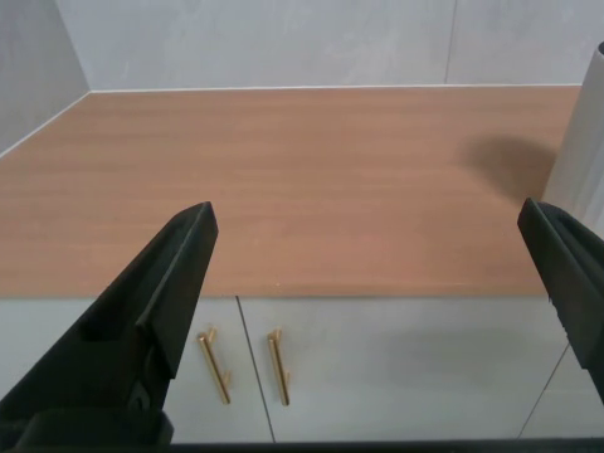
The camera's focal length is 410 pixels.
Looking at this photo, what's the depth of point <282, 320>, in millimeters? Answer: Approximately 478mm.
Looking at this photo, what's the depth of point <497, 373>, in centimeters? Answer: About 52.8cm.
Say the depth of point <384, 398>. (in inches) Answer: About 23.5in.
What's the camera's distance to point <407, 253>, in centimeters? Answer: Close to 44.9cm.
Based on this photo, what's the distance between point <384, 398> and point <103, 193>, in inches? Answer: Around 19.8in, point to point.
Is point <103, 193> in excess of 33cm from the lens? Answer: Yep.
